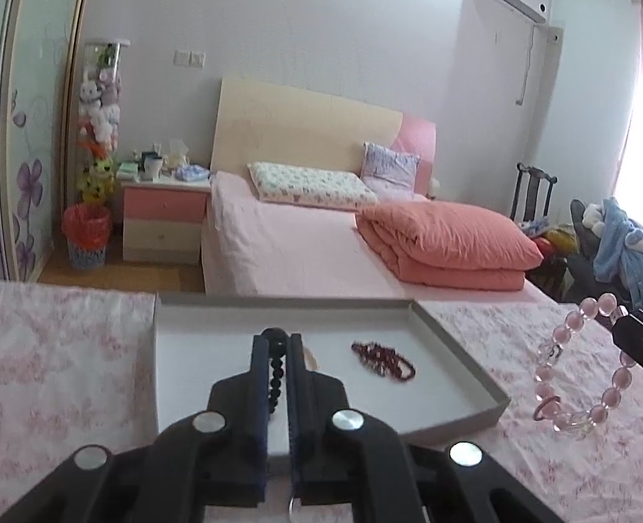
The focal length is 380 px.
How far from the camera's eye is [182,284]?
1.777m

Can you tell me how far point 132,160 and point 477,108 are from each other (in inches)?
95.17

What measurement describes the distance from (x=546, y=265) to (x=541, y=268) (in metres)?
0.074

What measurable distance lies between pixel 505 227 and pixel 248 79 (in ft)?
5.094

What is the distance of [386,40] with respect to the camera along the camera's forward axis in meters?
2.129

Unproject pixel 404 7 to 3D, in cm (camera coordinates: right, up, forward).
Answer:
(59.0, 163.8, 205.8)

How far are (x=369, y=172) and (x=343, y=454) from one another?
90.75 inches

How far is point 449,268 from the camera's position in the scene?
4.420ft

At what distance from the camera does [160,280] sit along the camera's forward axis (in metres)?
1.753

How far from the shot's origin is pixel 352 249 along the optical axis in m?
1.524

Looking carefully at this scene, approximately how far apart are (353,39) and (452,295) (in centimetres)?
165.2

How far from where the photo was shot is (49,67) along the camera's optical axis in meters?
1.261

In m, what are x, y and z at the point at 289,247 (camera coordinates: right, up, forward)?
(-0.116, 0.050, 1.405)

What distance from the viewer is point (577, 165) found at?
2.443 metres

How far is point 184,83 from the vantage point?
6.088 feet

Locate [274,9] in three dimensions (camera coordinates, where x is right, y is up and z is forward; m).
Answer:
(-0.231, 1.436, 1.829)

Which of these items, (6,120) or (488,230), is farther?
(488,230)

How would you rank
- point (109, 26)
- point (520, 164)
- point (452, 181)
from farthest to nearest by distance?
point (452, 181) > point (520, 164) > point (109, 26)

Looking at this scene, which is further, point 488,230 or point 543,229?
point 543,229

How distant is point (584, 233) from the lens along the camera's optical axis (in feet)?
6.105

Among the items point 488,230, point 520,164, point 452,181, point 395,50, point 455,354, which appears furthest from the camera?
point 452,181

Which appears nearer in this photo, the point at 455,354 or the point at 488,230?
the point at 455,354

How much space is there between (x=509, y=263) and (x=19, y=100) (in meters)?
2.054
